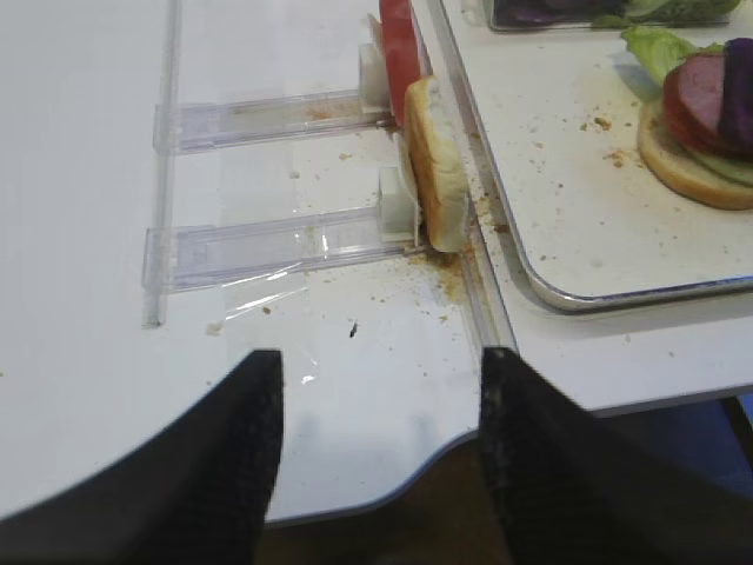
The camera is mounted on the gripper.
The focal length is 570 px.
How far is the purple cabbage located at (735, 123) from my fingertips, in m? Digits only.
0.280
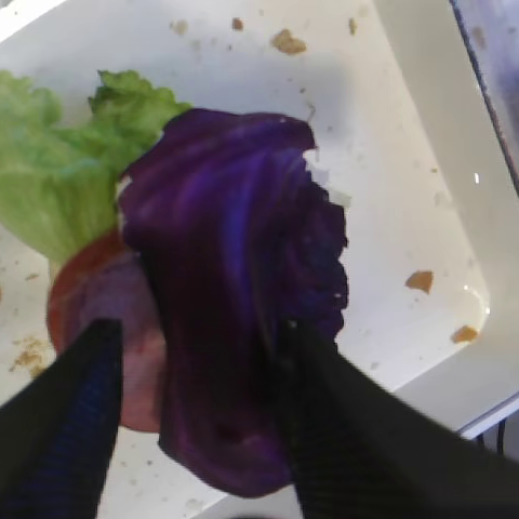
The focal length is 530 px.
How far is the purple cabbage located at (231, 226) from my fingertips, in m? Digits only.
0.032
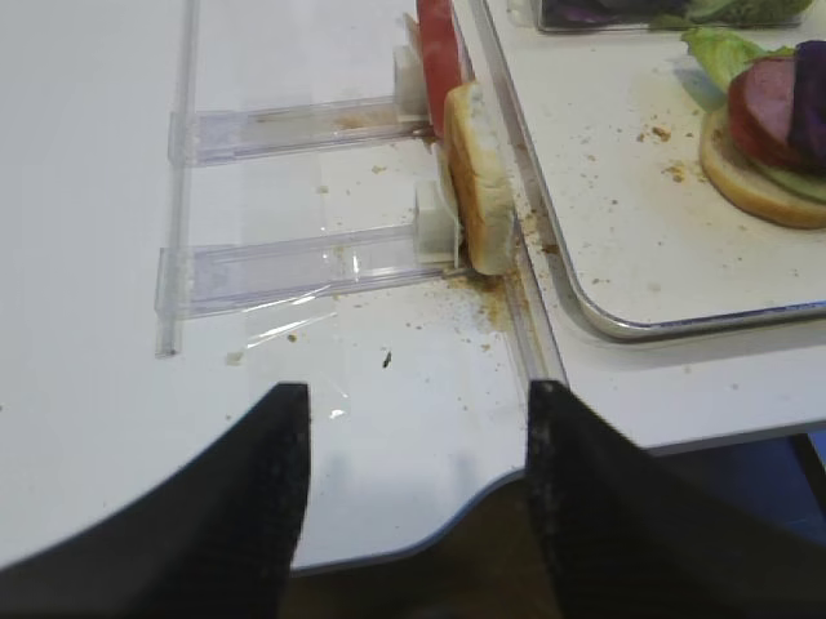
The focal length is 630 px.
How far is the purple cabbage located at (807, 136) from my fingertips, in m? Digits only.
0.280
